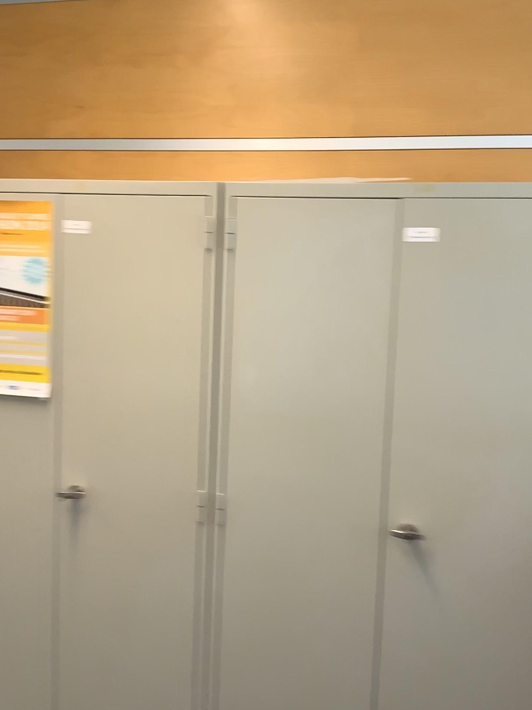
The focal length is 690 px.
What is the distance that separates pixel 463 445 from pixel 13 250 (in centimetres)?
143

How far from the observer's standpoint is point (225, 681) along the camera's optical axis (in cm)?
210

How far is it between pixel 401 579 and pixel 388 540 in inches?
4.5

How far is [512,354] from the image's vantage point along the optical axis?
1.81 m

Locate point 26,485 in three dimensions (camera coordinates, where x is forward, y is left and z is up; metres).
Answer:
(2.20, 0.75, -0.40)

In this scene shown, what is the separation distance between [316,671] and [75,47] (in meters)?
2.28

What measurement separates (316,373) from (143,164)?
1.13m

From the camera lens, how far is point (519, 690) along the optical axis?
1892mm

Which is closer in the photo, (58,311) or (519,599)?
(519,599)

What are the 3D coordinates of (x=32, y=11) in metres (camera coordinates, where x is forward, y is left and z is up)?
(2.57, 0.88, 1.29)

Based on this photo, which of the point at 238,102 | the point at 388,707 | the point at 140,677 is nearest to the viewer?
the point at 388,707

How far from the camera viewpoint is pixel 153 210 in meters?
2.00

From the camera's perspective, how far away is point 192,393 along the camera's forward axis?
2030 mm

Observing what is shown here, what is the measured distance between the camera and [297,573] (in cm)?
201

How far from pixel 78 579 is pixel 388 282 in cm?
132

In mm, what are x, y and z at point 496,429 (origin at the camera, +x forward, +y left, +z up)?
(1835, -610, -197)

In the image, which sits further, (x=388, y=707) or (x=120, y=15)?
(x=120, y=15)

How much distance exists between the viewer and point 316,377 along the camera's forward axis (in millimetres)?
1938

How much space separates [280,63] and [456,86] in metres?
0.61

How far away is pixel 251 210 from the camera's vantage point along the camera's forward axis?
1.93 meters

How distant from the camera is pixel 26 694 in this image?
2267 mm

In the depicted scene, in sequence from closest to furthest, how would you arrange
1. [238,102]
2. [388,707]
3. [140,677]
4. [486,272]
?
[486,272] < [388,707] < [140,677] < [238,102]

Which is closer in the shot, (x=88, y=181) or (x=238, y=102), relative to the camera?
(x=88, y=181)
